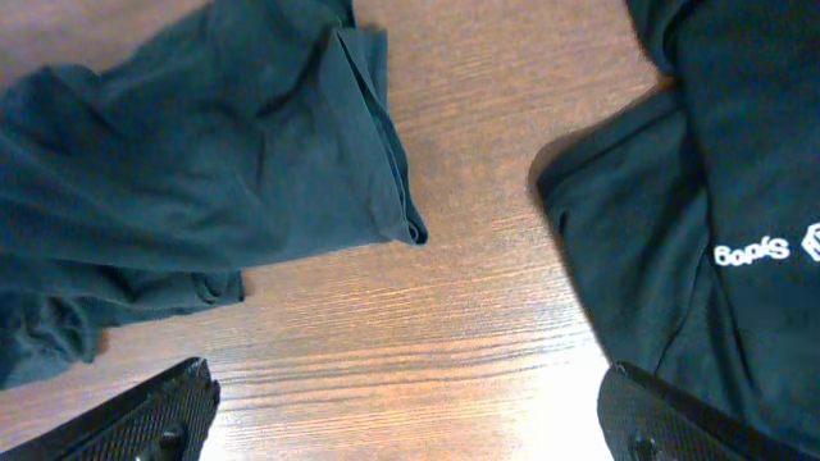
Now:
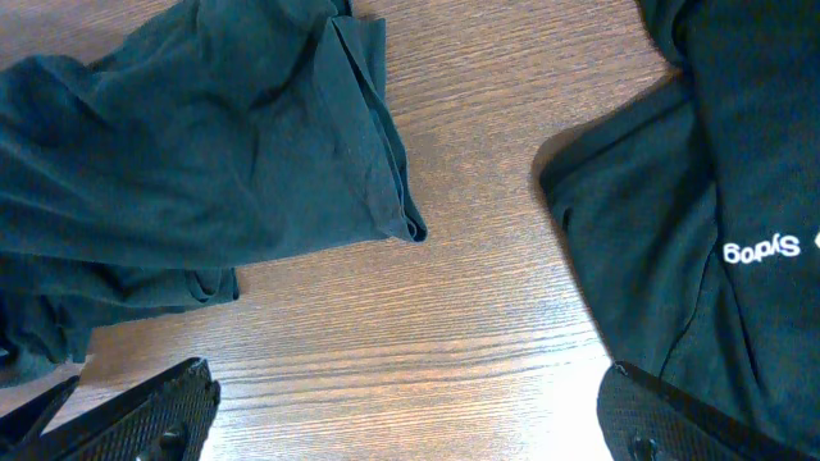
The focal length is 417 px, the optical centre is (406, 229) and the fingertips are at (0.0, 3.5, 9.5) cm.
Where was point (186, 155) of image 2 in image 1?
[194, 161]
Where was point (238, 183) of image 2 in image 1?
[244, 188]
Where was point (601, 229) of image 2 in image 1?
[597, 233]
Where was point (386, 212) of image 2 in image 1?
[388, 216]
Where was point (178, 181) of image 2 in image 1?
[186, 186]
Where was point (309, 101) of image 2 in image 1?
[314, 109]
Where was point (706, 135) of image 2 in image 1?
[696, 141]
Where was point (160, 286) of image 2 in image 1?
[168, 288]
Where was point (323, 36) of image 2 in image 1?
[328, 46]
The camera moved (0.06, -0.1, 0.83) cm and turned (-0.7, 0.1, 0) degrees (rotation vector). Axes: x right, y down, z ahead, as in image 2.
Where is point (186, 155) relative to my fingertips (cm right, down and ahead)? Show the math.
Match in image 1: (194, 161)
Lens distortion: small
Corrected for the turn = (194, 161) rotated by (0.7, -0.1, 0) degrees = (193, 156)
Parallax in x = 193 - 186 = 7 px, too small to triangulate
Depth by eye: about 27.5 cm
Right of the camera = (x - centre x) * depth / focal length = (186 - 406) * 27.5 / 417 = -14.5 cm
Down from the camera = (y - centre y) * depth / focal length = (155 - 229) * 27.5 / 417 = -4.9 cm
From the fingertips = (right, down, depth) - fingertips = (-14.5, -4.9, 27.5) - (0.0, 3.5, 9.5) = (-14.5, -8.4, 18.0) cm
Would closing now pinch that exact spot? no
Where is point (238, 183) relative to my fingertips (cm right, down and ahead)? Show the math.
Match in image 1: (244, 188)
Lens distortion: small
Corrected for the turn = (244, 188) rotated by (0.7, -0.1, 0) degrees = (243, 183)
Parallax in x = 243 - 238 = 5 px, too small to triangulate
Depth by eye: about 27.0 cm
Right of the camera = (x - centre x) * depth / focal length = (238 - 406) * 27.0 / 417 = -10.9 cm
Down from the camera = (y - centre y) * depth / focal length = (183 - 229) * 27.0 / 417 = -3.0 cm
From the fingertips = (right, down, depth) - fingertips = (-10.9, -3.0, 27.0) - (0.0, 3.5, 9.5) = (-10.9, -6.5, 17.5) cm
Would closing now pinch that exact spot? no
